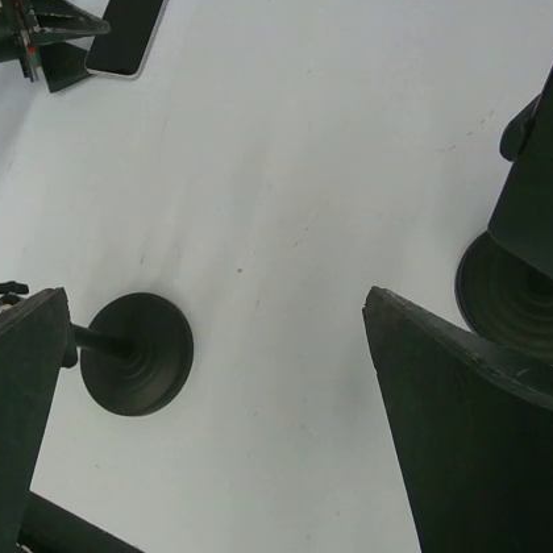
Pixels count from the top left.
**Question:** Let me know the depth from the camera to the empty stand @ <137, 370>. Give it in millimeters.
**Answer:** Roughly 461mm from the viewpoint.

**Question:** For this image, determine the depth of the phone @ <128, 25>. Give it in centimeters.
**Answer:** The camera is 63cm from the phone @ <128, 25>.

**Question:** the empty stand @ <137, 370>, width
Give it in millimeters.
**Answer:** Around 113mm across.

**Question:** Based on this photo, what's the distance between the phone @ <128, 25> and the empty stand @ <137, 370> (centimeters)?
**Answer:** Roughly 42cm in a straight line.

